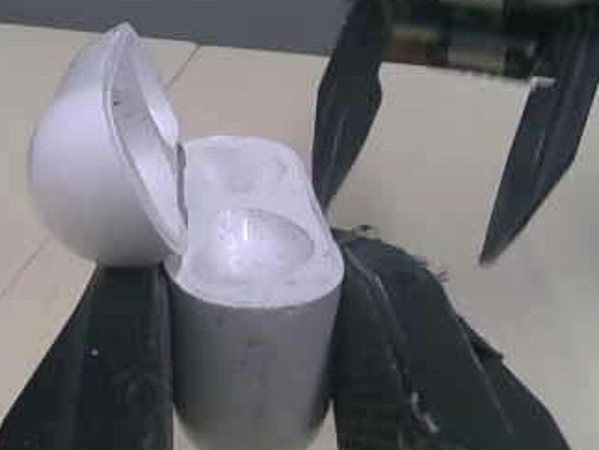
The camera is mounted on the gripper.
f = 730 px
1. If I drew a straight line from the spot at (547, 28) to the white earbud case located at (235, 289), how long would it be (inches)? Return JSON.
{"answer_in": 6.8}
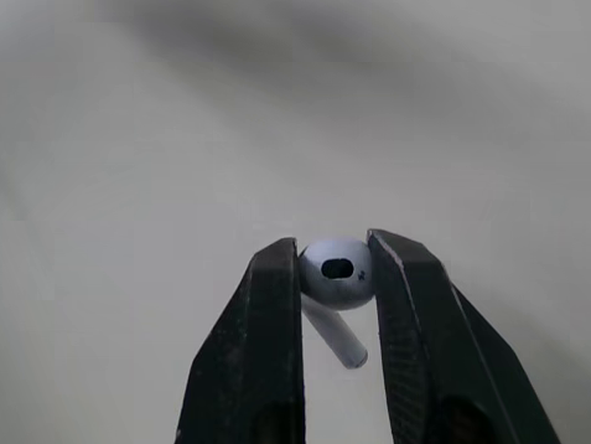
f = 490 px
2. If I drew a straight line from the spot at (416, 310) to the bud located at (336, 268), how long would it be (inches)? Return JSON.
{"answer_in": 1.1}
